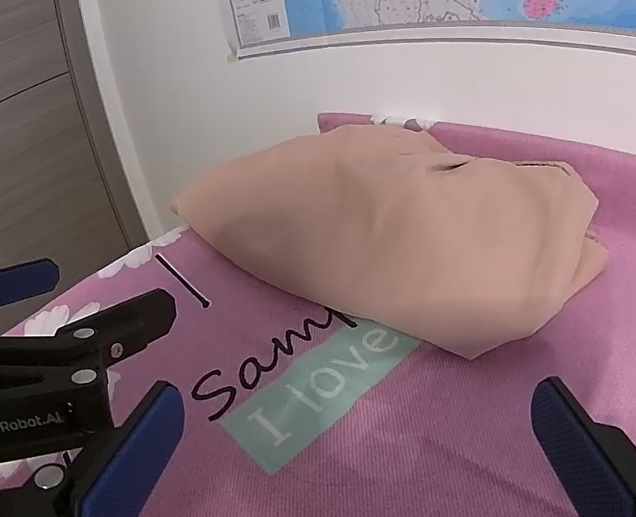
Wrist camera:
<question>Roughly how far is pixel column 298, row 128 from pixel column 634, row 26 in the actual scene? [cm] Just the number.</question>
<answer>46.3</answer>
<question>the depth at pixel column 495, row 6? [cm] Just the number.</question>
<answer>31.9</answer>
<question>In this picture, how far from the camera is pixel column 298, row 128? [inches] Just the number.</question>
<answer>24.1</answer>
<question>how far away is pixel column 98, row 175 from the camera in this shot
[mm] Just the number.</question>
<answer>1261</answer>
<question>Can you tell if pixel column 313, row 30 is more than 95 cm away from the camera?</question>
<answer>No</answer>
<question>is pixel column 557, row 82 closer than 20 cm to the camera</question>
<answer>No</answer>
